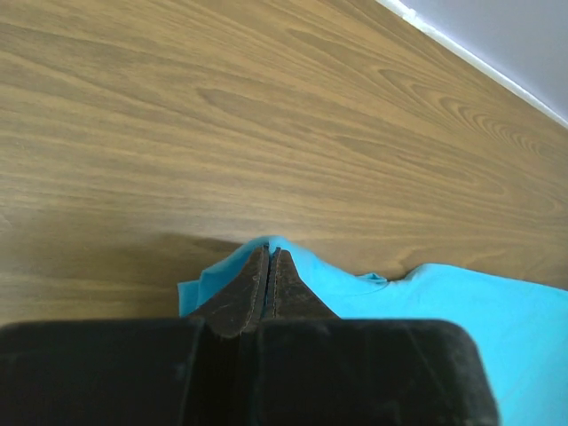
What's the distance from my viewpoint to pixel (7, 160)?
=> 16.2 cm
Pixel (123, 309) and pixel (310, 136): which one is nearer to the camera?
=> pixel (123, 309)
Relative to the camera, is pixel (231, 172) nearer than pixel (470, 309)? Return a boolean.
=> true
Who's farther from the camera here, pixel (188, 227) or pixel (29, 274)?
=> pixel (188, 227)
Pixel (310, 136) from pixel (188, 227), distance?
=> 11.6 cm
